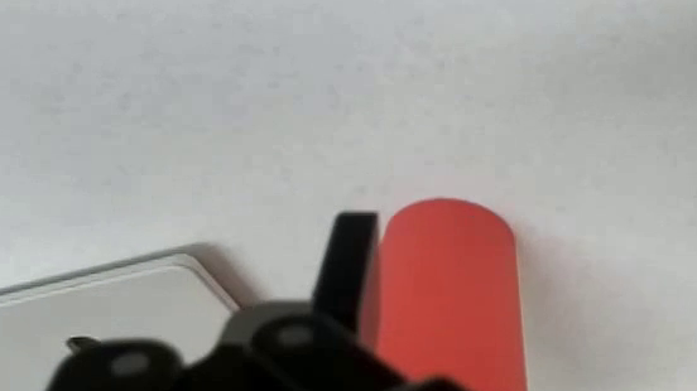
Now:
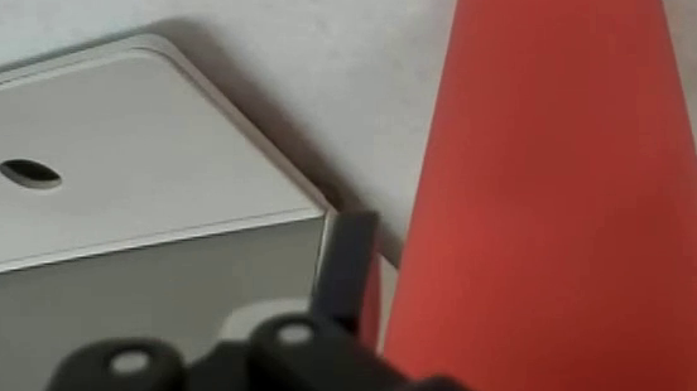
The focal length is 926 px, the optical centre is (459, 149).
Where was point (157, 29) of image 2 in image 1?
[187, 250]
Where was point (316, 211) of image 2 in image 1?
hidden
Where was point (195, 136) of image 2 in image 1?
[206, 324]
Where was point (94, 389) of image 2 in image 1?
on the gripper
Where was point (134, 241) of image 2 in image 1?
out of view
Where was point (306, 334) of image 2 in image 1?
on the gripper
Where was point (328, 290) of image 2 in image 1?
on the gripper
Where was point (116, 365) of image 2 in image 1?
on the gripper
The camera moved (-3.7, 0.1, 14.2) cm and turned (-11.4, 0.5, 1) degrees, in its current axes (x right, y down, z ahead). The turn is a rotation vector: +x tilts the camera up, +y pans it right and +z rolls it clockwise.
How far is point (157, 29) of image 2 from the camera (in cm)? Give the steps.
Same point in image 1: (187, 250)
Lens distortion: small
Corrected for the turn = (187, 250) rotated by (11.4, -0.5, -1) degrees = (179, 70)
Shift in y = 70 - 29 = 41 px
Pixels from centre = 70 - 149 = -79 px
Depth = (focal length × move down - pixels from centre × move ahead) / shift = (926 × 0.1 - (-79) × 14.2) / 41 = (92.6 - (-1121.8)) / 41 = 1214.4 / 41 = 29.6 cm
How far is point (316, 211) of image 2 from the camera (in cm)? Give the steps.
Same point in image 1: hidden, so can't triangulate
Estimated depth ≈ 33.6 cm
